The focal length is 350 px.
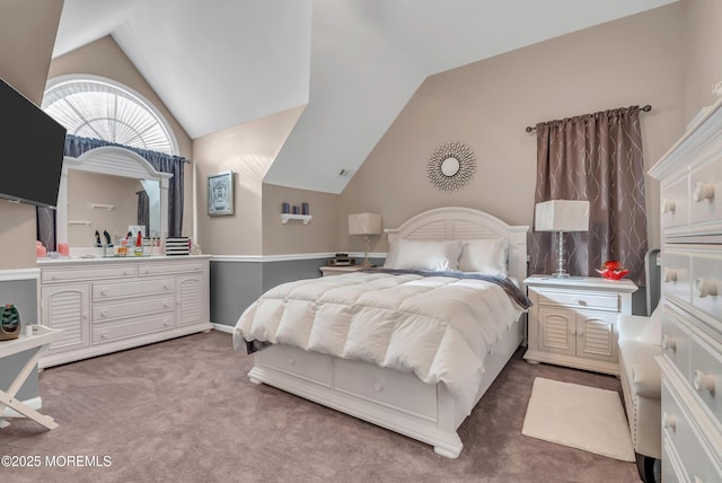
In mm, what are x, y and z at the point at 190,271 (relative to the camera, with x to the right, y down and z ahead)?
(-1919, 336, 3982)

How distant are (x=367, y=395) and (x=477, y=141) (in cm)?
291

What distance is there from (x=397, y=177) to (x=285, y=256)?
1.66 meters

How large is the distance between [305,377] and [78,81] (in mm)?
3716

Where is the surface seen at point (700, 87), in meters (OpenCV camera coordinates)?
(2.41, -1.09, 2.52)

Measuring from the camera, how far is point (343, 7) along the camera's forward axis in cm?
291

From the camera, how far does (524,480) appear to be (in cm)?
154

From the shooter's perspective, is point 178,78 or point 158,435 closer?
point 158,435

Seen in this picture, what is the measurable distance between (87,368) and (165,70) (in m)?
3.06

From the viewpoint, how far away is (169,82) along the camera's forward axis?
13.1 ft

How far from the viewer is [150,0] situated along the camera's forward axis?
125 inches

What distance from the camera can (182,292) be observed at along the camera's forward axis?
3893 mm

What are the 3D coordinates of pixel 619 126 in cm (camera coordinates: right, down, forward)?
(221, -98, 302)

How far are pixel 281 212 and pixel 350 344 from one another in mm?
2469

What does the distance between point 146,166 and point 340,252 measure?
8.21 ft

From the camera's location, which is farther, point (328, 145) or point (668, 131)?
point (328, 145)

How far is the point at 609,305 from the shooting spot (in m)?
2.71

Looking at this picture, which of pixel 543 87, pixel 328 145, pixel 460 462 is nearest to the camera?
pixel 460 462

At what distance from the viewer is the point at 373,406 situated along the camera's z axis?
1.99 metres

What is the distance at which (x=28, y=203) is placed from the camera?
214 cm

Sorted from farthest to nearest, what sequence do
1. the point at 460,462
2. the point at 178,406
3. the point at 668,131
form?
the point at 668,131
the point at 178,406
the point at 460,462

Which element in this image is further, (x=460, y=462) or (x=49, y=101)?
(x=49, y=101)

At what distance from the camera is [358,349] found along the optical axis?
6.32ft
